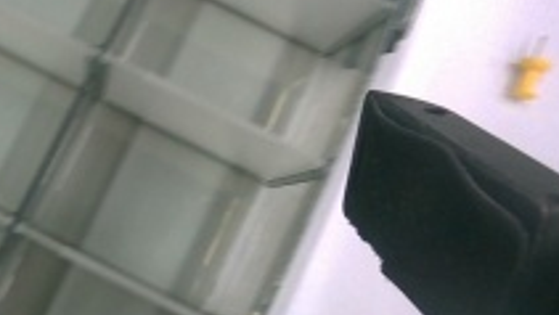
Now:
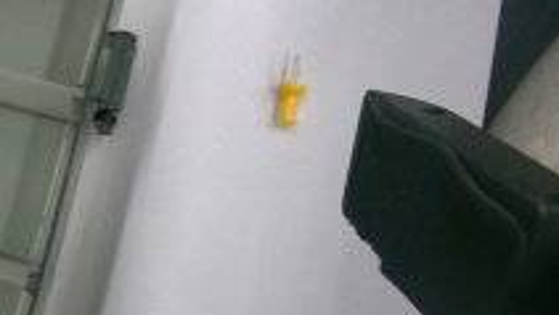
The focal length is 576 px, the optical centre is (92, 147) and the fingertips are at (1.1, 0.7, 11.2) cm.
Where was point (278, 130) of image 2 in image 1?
[509, 102]
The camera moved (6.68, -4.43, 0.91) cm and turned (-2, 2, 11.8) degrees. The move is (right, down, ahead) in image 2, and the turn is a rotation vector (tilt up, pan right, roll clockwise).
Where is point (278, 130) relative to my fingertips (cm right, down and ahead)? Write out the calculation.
Match in image 1: (509, 102)
Lens distortion: small
Without the rotation = (509, 102) rotated by (2, -2, -11.8) degrees = (462, 2)
Parallax in x = 462 - 278 = 184 px
Pixels from centre = 462 - 92 = 370 px
Depth = (focal length * move right - pixels from centre * move ahead) / parallax = (576 * 6.68 - 370 * 0.91) / 184 = (3847.68 - 336.7) / 184 = 3510.98 / 184 = 19.1 cm
Right of the camera = (x - centre x) * depth / focal length = (278 - 92) * 19.1 / 576 = 6.2 cm
Down from the camera = (y - centre y) * depth / focal length = (130 - 147) * 19.1 / 576 = -0.6 cm
From the fingertips = (right, down, depth) - fingertips = (6.2, -0.6, 19.1) - (1.1, 0.7, 11.2) = (5.1, -1.3, 7.9) cm
Between the fingers? no
